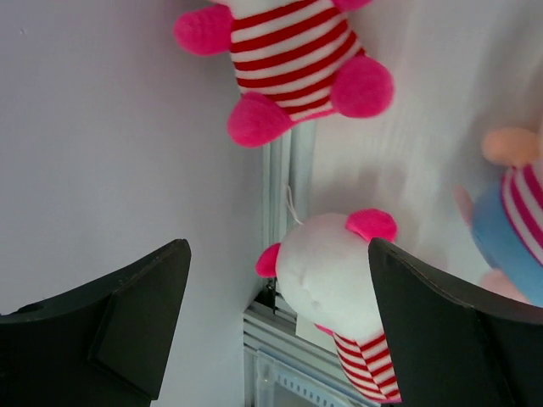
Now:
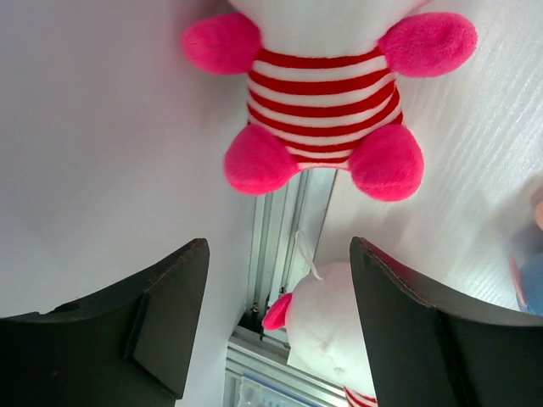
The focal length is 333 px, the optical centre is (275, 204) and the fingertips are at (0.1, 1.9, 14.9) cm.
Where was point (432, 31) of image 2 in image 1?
out of view
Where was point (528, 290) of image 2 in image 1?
[477, 220]
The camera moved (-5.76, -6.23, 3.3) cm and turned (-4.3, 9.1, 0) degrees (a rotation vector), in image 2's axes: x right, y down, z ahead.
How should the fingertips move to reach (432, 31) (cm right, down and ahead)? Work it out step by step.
Same point in image 1: out of view, so can't triangulate
Depth by eye ≈ 13.6 cm
Right of the camera = (x − centre x) × depth ÷ focal length = (432 − 275) × 13.6 ÷ 333 = 6.4 cm
Down from the camera = (y − centre y) × depth ÷ focal length = (31 − 204) × 13.6 ÷ 333 = -7.1 cm
From the fingertips = (right, down, depth) − fingertips = (6.4, -7.1, 13.6) − (0.1, 1.9, 14.9) = (6.3, -9.0, -1.3) cm
Would the fingertips close on that exact spot? no
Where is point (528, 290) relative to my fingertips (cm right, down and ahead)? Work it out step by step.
Same point in image 1: (477, 220)
Lens distortion: small
With the camera's turn undone = (477, 220) rotated by (4.3, -9.1, 0) degrees = (410, 195)
Parallax in x = 410 − 528 = -118 px
Pixels from centre = 410 − 275 = 135 px
Depth = (focal length × move right − pixels from centre × move ahead) ÷ parallax = (333 × (-5.76) − 135 × 3.3) ÷ (-118) = (-1918.08 − 445.5) ÷ (-118) = -2363.58 ÷ (-118) = 20.0 cm
Right of the camera ≈ 15.4 cm
Down from the camera ≈ 5.3 cm
From the fingertips = (right, down, depth) − fingertips = (15.4, 5.3, 20.0) − (0.1, 1.9, 14.9) = (15.3, 3.4, 5.1) cm
Would the fingertips close on that exact spot? no
